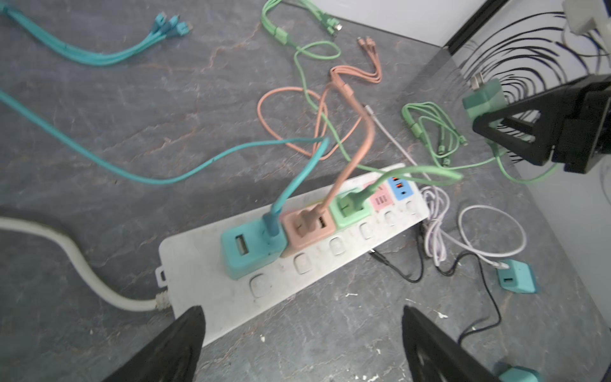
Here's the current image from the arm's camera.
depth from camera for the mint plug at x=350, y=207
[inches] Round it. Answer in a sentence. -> From the viewpoint of this photo, the mint plug at x=350, y=207 is 7 inches away.
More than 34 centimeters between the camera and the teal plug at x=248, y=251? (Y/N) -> N.
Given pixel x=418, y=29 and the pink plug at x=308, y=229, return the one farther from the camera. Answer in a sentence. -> Seen from the camera, of pixel x=418, y=29 and the pink plug at x=308, y=229 the further one is pixel x=418, y=29.
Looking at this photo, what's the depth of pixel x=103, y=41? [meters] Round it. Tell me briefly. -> The range from the camera to pixel x=103, y=41 is 0.23 meters.
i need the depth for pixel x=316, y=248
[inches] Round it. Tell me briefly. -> Pixel x=316, y=248 has a depth from the camera of 8 inches.
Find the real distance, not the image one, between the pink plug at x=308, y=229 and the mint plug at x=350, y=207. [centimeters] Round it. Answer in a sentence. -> Taking depth into account, the pink plug at x=308, y=229 and the mint plug at x=350, y=207 are 4 centimeters apart.
